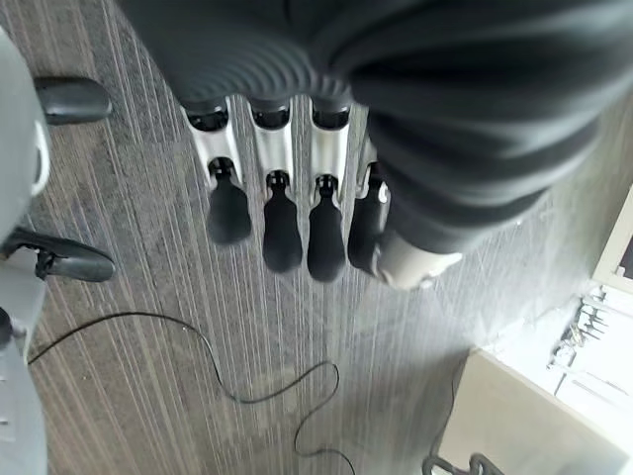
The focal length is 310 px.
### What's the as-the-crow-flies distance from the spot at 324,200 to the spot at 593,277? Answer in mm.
From the spot at 324,200 to the spot at 593,277 it is 3126mm.

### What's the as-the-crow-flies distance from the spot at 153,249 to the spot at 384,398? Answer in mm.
From the spot at 153,249 to the spot at 384,398 it is 1205mm.

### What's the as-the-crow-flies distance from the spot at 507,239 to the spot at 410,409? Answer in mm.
From the spot at 507,239 to the spot at 410,409 it is 989mm.

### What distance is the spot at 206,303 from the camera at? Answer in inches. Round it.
From the lens, the spot at 206,303 is about 31in away.

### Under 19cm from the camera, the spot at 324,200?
Yes.

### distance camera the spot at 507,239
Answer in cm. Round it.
Relative to the camera, the spot at 507,239 sits at a depth of 151cm.

